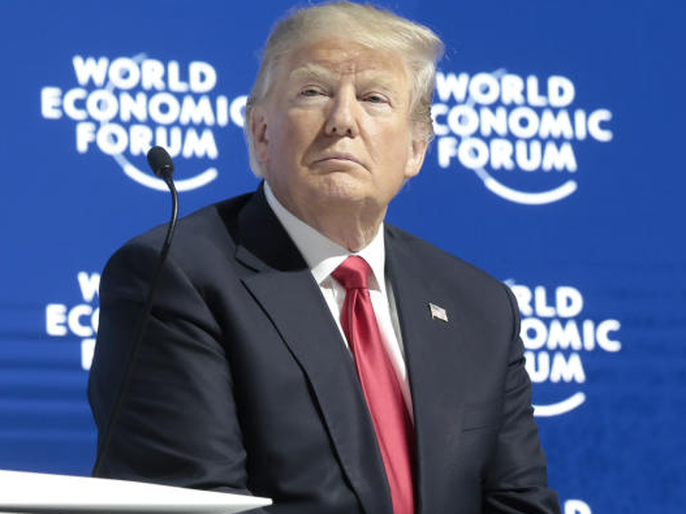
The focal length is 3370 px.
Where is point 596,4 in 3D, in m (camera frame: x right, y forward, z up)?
(0.59, 7.81, 0.58)

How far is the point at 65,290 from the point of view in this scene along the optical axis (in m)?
6.88

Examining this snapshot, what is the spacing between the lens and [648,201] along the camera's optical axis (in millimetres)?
7666

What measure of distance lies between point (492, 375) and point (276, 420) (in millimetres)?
571

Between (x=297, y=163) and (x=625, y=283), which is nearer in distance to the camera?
(x=297, y=163)

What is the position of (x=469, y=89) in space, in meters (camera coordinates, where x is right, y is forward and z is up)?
(0.28, 7.54, 0.38)

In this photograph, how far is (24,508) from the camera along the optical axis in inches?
123

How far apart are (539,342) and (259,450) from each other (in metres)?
2.79

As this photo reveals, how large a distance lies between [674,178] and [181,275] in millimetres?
3100

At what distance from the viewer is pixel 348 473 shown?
4655mm

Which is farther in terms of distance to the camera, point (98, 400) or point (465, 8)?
point (465, 8)

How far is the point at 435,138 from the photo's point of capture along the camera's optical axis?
7.47 metres

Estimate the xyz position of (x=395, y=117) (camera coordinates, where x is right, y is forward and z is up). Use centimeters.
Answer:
(8, 525, 22)

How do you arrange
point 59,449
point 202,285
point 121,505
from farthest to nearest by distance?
point 59,449 → point 202,285 → point 121,505

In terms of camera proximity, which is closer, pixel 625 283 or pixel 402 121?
pixel 402 121

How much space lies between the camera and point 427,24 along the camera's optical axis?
7535mm

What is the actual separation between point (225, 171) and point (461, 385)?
2223 mm

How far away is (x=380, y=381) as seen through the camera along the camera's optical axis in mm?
4928

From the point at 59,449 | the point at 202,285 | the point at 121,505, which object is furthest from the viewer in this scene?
the point at 59,449

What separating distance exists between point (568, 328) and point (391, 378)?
2.52 m

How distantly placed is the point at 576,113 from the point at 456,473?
2.85 meters

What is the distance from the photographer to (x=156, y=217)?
23.0 feet

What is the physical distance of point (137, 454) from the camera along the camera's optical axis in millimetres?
4631
